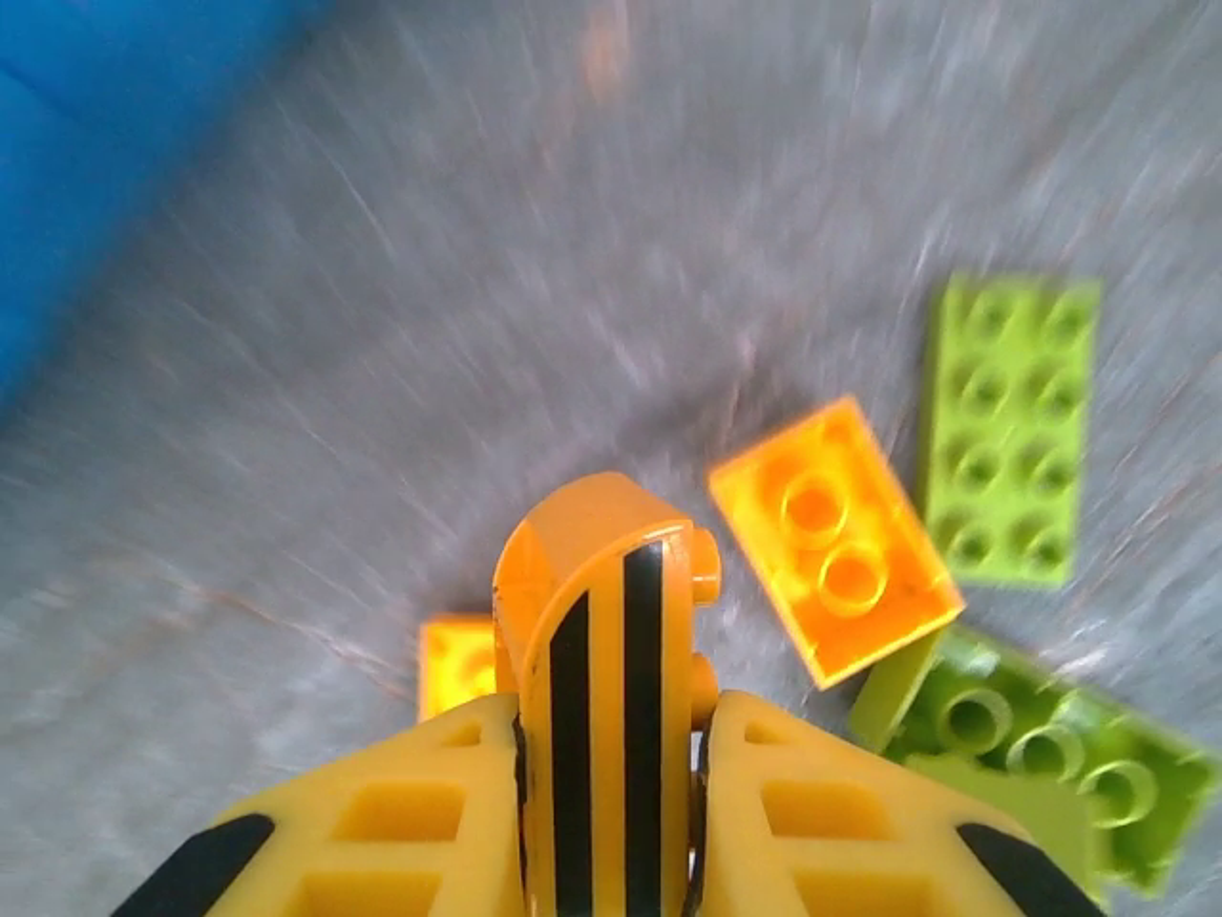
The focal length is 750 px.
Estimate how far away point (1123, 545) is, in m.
0.17
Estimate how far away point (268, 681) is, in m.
0.17
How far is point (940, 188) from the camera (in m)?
0.17
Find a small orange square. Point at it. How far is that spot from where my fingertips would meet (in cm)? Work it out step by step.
Where the fingertips would meet: at (611, 738), depth ≈ 9.4 cm
Small orange square: at (812, 501), depth ≈ 15.0 cm
Ahead = object depth - fingertip depth = 15.0 - 9.4 = 5.6 cm
Right of the fingertips ≈ 4.1 cm
Down from the fingertips ≈ -2.6 cm
Total distance = √(ahead² + right² + down²) = √(5.6² + 4.1² + (-2.6)²) = 7.4 cm
